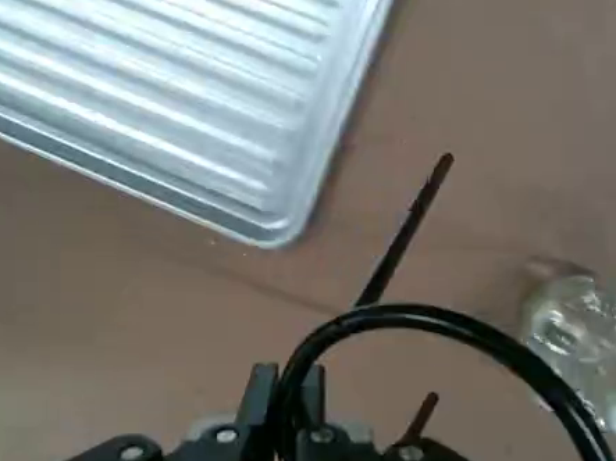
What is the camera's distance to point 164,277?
14.22 inches

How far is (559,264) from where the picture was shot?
304 millimetres

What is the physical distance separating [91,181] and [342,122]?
6.77 inches

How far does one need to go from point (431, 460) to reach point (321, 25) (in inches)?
9.63

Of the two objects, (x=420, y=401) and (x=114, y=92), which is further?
(x=420, y=401)

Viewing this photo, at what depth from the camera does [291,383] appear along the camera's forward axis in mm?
133

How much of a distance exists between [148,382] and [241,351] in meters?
0.08

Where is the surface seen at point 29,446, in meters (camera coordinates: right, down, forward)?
(-0.222, 0.172, 0.435)

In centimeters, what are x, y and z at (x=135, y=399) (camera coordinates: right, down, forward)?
(-12.6, 12.3, 39.7)

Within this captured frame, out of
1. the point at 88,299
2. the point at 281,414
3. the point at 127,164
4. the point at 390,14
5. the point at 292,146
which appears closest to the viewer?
the point at 281,414

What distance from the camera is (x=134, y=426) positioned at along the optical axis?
40.6cm

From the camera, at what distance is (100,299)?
378 millimetres

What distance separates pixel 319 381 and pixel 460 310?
207 mm

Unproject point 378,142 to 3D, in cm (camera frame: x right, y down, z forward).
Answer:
(4.0, -5.0, 30.5)

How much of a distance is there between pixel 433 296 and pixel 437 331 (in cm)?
20.6

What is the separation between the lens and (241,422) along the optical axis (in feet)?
0.39

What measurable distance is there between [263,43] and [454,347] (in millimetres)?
214

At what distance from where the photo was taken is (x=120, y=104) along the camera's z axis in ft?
1.08

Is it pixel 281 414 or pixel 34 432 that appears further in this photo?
pixel 34 432

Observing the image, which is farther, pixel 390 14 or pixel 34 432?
pixel 34 432

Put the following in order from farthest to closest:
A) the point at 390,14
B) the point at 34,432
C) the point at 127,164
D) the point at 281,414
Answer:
the point at 34,432
the point at 127,164
the point at 390,14
the point at 281,414

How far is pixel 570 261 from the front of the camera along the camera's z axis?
30.2 centimetres

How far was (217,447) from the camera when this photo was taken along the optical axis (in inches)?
4.17
